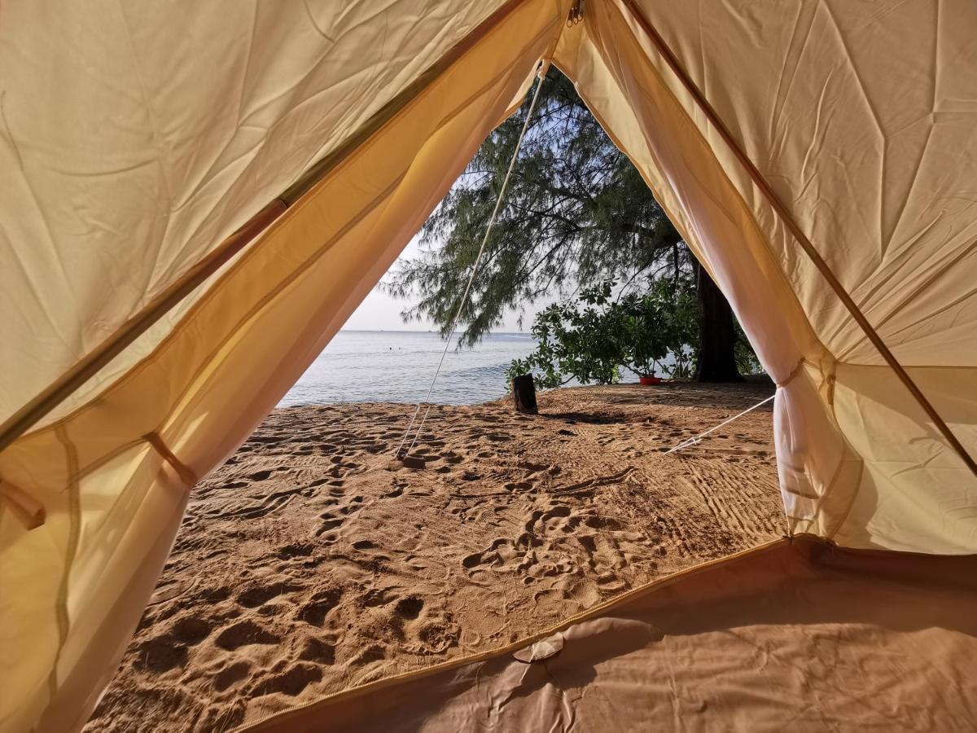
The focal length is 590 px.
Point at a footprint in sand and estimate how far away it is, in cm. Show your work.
Position in the image: (244, 635)
Edge pixels: (214, 640), (278, 636)
Apparent span = √((278 - 214)² + (640 - 636)²) = 64 px
Real span ≈ 24.4 cm
Distance from the camera = focal length × real span / apparent span = 590 × 24.4 / 64 = 224.9 cm
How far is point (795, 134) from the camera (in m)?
2.11
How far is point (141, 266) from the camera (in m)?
1.61
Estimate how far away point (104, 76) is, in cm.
146.7
